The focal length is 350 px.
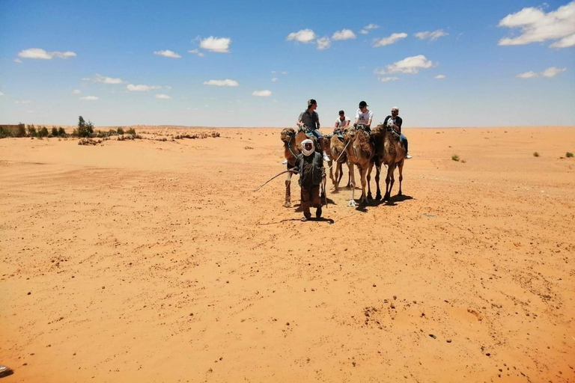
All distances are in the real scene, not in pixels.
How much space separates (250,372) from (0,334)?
3.31 metres

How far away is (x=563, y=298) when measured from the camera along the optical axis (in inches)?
205

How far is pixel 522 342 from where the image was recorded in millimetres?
4281

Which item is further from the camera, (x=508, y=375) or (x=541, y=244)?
(x=541, y=244)

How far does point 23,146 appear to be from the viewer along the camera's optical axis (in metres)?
20.9

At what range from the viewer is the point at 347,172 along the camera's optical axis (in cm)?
1686

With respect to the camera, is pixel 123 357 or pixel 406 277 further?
pixel 406 277

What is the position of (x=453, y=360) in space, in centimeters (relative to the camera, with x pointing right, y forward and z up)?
(189, 400, -193)

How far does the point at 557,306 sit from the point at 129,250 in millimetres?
7161

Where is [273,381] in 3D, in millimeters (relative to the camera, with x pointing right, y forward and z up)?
(-147, 3732, -2017)

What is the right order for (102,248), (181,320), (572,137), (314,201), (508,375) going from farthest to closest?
(572,137) → (314,201) → (102,248) → (181,320) → (508,375)

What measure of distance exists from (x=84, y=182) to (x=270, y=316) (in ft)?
36.5

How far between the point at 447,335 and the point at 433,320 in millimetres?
298

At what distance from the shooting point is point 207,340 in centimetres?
429

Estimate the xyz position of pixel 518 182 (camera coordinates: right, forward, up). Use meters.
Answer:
(9.19, 13.97, 0.37)

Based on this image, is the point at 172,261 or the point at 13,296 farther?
the point at 172,261

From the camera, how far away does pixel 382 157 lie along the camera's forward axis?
996 cm

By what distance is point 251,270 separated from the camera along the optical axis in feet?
19.7

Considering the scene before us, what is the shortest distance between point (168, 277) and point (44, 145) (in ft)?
68.3

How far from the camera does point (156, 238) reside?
7426 millimetres

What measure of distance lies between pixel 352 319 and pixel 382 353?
66 cm

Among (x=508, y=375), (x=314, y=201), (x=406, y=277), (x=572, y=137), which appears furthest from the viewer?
(x=572, y=137)

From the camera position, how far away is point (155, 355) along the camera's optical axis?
160 inches
